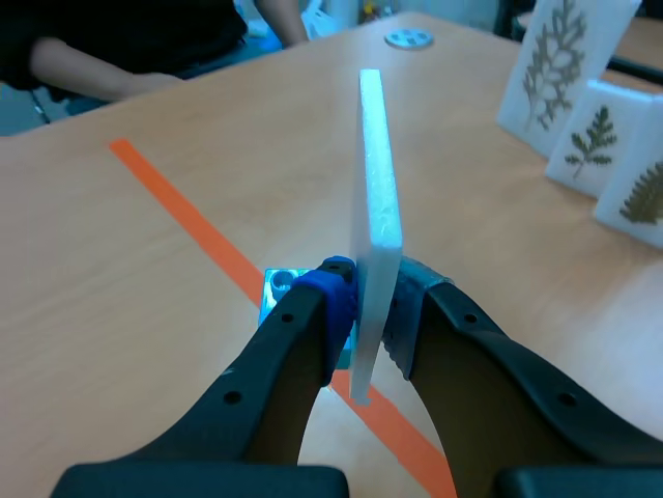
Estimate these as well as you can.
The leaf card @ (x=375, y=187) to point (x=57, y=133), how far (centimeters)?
46.2 centimetres
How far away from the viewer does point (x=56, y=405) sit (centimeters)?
23.3 centimetres
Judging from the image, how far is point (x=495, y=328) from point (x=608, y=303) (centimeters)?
24.9 centimetres
